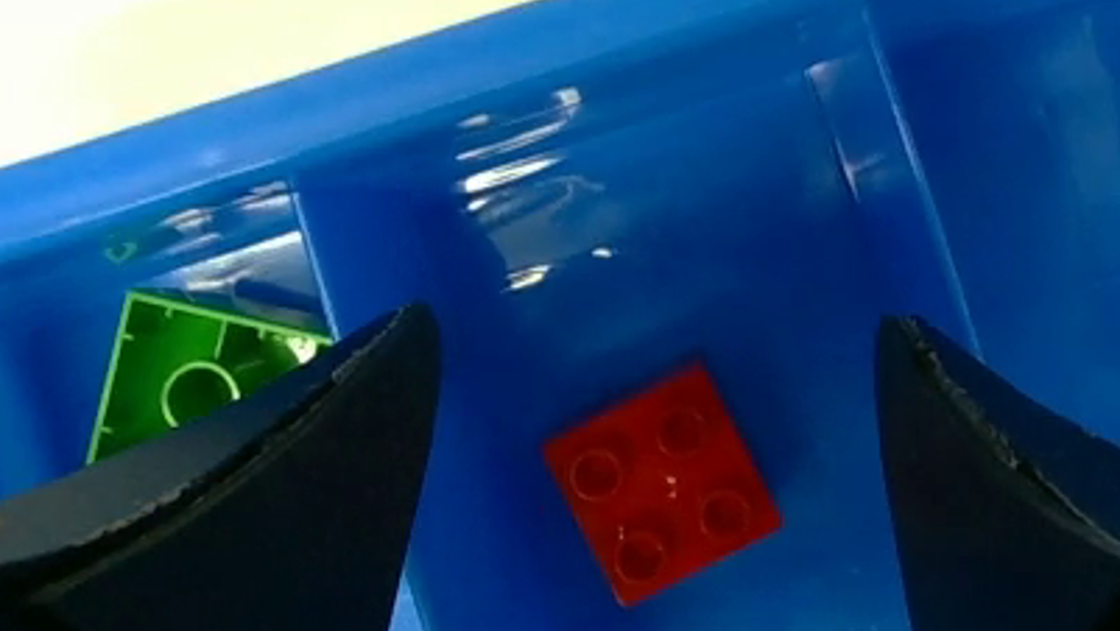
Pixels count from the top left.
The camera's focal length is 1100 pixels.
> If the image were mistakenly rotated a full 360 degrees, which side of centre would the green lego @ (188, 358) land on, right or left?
Left.
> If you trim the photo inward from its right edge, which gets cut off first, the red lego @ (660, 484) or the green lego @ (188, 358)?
The red lego.
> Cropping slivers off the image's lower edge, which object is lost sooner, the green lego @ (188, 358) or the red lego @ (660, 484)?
The red lego.
